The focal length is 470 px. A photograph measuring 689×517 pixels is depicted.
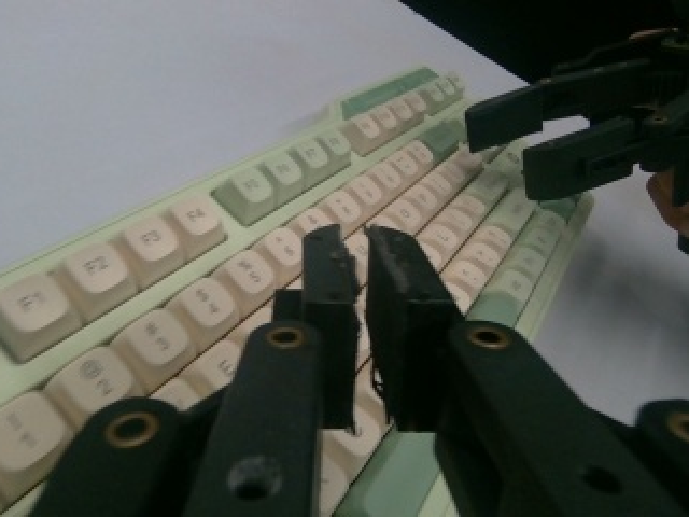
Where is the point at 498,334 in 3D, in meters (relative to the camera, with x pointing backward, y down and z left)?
(-0.075, 0.012, -0.024)

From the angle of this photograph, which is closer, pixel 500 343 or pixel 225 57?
pixel 500 343

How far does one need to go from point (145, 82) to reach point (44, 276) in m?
0.176

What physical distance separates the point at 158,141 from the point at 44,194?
64 millimetres

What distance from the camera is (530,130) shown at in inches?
9.89

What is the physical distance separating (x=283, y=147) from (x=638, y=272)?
256mm

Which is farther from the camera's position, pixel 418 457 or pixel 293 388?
pixel 418 457

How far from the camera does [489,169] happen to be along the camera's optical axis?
0.924 ft

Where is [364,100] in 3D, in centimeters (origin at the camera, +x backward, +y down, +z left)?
(-26.9, -9.0, -1.1)

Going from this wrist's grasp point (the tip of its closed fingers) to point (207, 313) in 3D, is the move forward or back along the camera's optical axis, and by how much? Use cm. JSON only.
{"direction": "forward", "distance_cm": 2.3}

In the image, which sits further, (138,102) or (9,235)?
(138,102)

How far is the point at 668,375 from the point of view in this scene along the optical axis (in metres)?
0.262

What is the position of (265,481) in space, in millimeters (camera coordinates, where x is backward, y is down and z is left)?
(-47, 23, 8)

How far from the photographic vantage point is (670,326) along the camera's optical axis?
294 mm

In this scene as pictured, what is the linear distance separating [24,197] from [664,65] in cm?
29.0

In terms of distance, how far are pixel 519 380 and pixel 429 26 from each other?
1.694 feet

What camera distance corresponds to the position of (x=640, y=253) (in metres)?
0.340

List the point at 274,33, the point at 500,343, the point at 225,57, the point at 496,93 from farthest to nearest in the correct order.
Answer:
1. the point at 496,93
2. the point at 274,33
3. the point at 225,57
4. the point at 500,343

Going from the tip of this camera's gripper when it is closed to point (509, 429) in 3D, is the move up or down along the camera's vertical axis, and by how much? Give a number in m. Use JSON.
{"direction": "down", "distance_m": 0.018}

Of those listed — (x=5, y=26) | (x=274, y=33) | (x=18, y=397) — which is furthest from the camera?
(x=274, y=33)

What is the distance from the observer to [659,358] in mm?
269

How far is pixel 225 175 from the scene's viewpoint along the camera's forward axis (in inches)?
7.09

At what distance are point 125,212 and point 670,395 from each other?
280 millimetres

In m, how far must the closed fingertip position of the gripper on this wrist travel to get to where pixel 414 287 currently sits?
0.032

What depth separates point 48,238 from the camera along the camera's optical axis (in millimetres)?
169

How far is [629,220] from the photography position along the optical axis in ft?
1.207

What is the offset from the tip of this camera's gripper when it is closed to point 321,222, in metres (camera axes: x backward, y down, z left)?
(-0.068, -0.016, 0.010)
